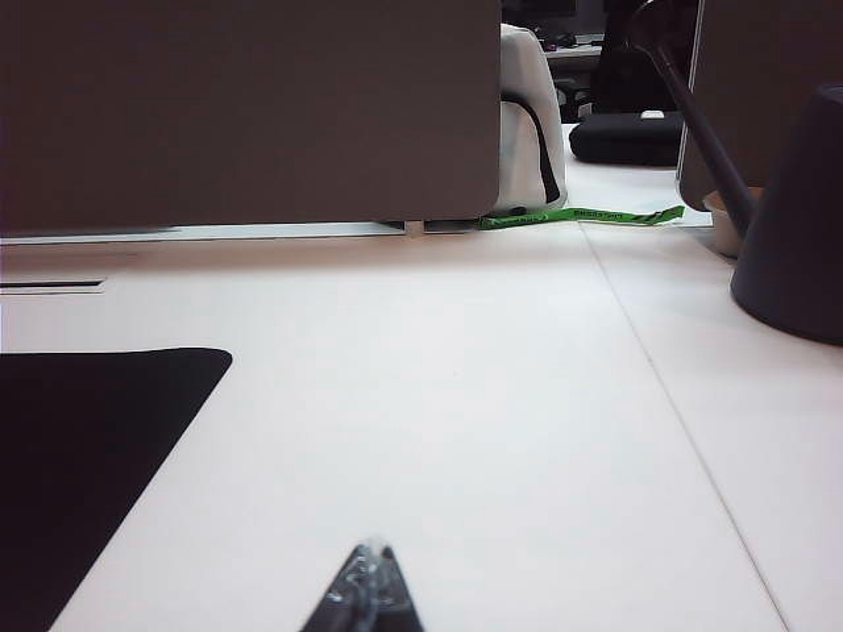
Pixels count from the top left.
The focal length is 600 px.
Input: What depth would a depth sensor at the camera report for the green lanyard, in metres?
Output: approx. 0.730 meters
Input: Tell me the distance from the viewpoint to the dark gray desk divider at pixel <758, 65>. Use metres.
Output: approx. 0.607 meters
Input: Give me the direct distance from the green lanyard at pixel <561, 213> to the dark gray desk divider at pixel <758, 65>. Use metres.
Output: approx. 0.247 meters
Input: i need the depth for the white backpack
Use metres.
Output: approx. 0.716 meters
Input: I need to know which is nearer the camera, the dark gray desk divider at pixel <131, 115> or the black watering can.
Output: the black watering can
